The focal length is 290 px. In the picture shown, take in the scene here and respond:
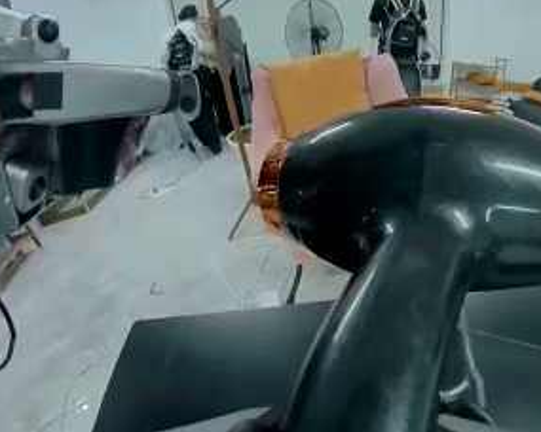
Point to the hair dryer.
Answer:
(502,207)

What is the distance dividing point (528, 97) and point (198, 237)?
3.690 m

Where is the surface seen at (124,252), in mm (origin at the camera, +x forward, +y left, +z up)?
(2036, 1043, -229)

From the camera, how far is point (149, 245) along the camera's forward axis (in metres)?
2.034

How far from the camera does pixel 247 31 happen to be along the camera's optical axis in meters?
3.971

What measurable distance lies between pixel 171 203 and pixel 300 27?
2.596m

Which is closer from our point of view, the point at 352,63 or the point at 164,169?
the point at 352,63

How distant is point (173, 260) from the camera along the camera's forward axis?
5.939ft

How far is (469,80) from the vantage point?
329.5cm

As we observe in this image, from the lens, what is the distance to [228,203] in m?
2.295

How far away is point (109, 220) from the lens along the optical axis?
258.3 cm

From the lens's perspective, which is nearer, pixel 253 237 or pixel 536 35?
pixel 253 237

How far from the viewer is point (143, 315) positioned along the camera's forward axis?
56.93 inches

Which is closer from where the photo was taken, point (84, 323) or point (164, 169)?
point (84, 323)

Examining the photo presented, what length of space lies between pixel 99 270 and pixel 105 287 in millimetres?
242

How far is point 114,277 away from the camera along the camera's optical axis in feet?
5.927

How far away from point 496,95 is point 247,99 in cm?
320.3

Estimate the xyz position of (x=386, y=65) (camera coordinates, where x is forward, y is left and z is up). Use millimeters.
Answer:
(1190, -479, 701)
